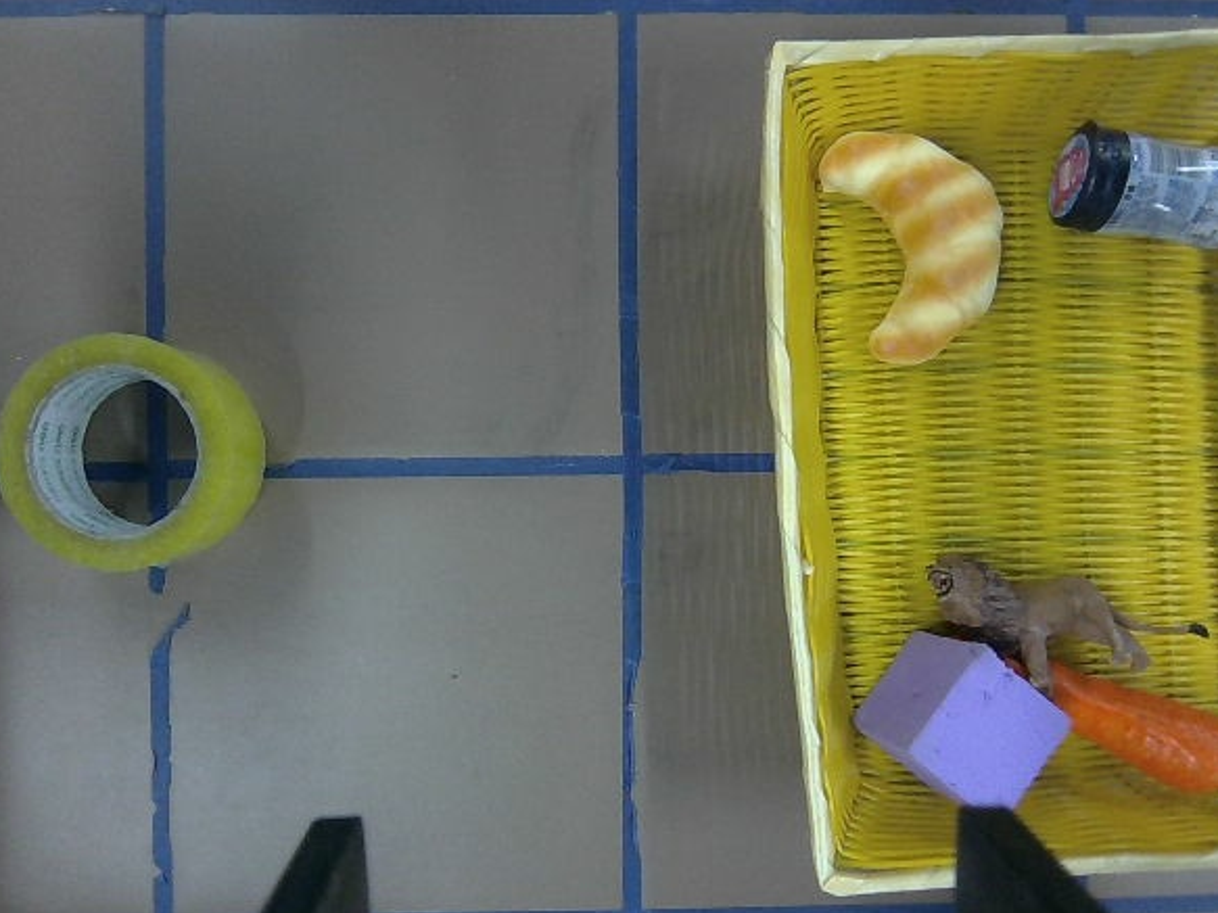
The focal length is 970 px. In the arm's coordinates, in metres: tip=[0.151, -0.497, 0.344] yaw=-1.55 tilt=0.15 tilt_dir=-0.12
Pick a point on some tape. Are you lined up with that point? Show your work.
Tape: pixel (65, 387)
Where the gripper would land: (600, 629)
Offset right in the picture ≈ -0.248 m
Offset up in the picture ≈ 0.122 m
Picture right, in the arm's axes = (cos(yaw), sin(yaw)) = (cos(-1.55), sin(-1.55)) = (0.021, -1.000)
Picture up, in the arm's axes = (-sin(yaw), cos(yaw)) = (1.000, 0.021)
Move = offset right × picture right + offset up × picture up = -0.248 × (0.021, -1.000) + 0.122 × (1.000, 0.021) = (0.117, 0.251) m
New position = tip + move = (0.151, -0.497) + (0.117, 0.251) = (0.268, -0.246) m
Distance to move = √(0.117² + 0.251²) = 0.277 m
Lined up (within 0.02 m)? 0.277 ≥ 0.02, so no
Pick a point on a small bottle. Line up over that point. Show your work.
Small bottle: pixel (1118, 180)
Where the gripper would land: (600, 629)
Offset right in the picture ≈ 0.243 m
Offset up in the picture ≈ 0.208 m
Picture right, in the arm's axes = (cos(yaw), sin(yaw)) = (cos(-1.55), sin(-1.55)) = (0.021, -1.000)
Picture up, in the arm's axes = (-sin(yaw), cos(yaw)) = (1.000, 0.021)
Move = offset right × picture right + offset up × picture up = 0.243 × (0.021, -1.000) + 0.208 × (1.000, 0.021) = (0.213, -0.239) m
New position = tip + move = (0.151, -0.497) + (0.213, -0.239) = (0.364, -0.736) m
Distance to move = √(0.213² + (-0.239)²) = 0.320 m
Already lined up (within 0.02 m)? 0.320 ≥ 0.02, so no
